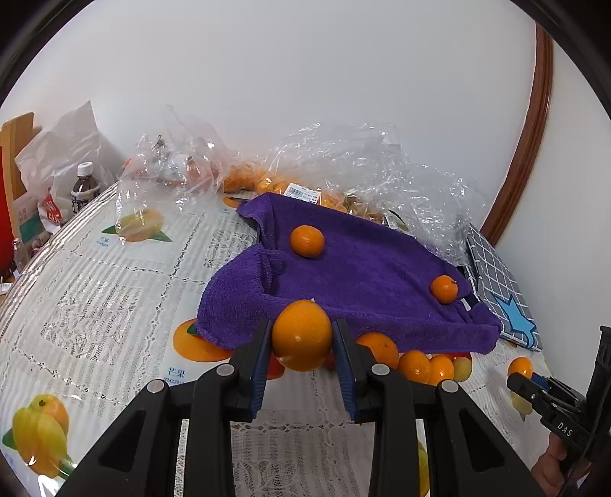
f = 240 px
Looking at the surface at (206, 338) and the surface at (450, 268), the one further back is the surface at (450, 268).
Measured in 3D, the distance from the surface at (206, 338) to the surface at (450, 268) is 38.2 centimetres.
The surface at (298, 380) lies at a distance from the surface at (154, 151) of about 31.9 centimetres.
